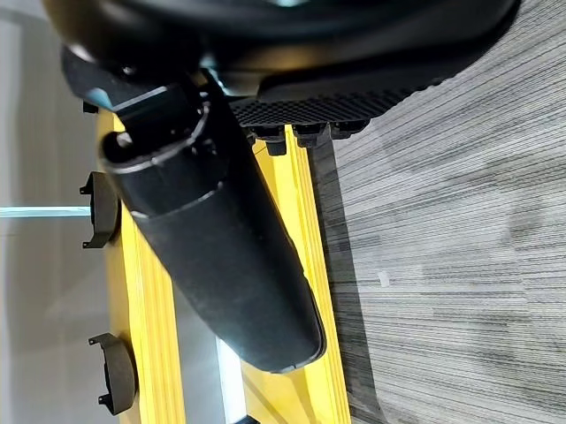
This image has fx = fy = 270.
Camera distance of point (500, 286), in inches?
Roughly 22.1 inches.
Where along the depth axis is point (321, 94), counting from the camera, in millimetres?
The depth is 63 millimetres.
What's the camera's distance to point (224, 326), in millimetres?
Point (224, 326) sits about 92 millimetres away.
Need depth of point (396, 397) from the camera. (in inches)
I'd say 29.1 inches.
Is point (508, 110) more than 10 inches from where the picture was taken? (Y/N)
Y
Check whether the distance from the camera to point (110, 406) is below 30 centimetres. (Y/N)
N
